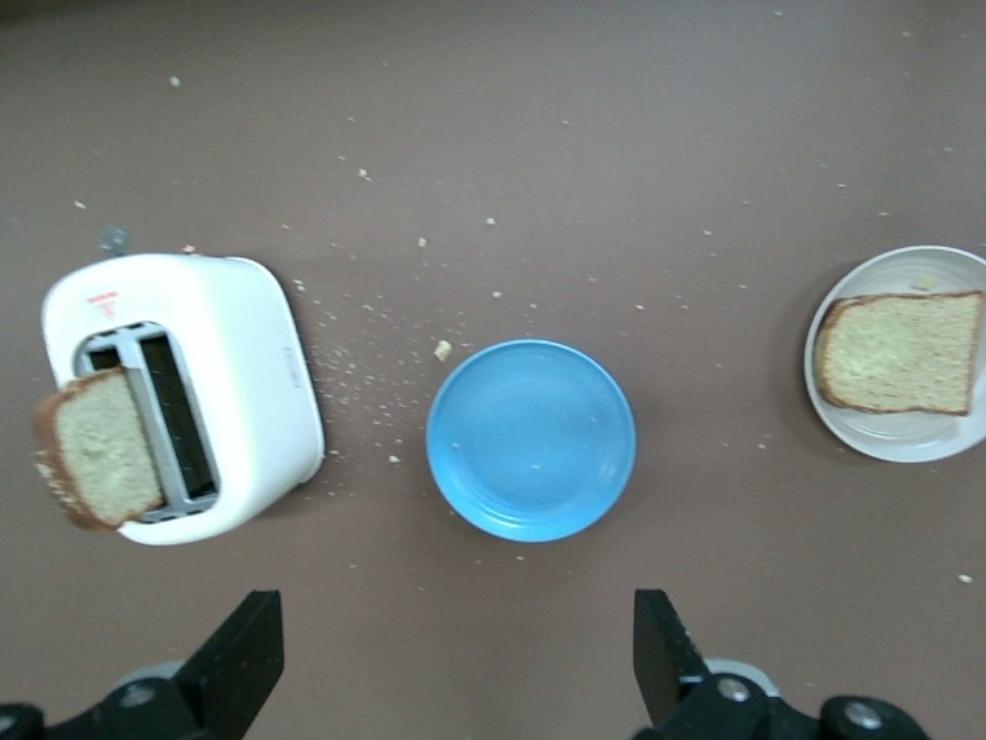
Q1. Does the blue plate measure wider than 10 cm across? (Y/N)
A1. Y.

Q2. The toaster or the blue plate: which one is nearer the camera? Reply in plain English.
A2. Measured from the camera, the closer of the toaster and the blue plate is the toaster.

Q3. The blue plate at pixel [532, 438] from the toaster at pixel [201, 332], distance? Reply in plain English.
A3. The vector from the blue plate at pixel [532, 438] to the toaster at pixel [201, 332] has a length of 30.8 cm.

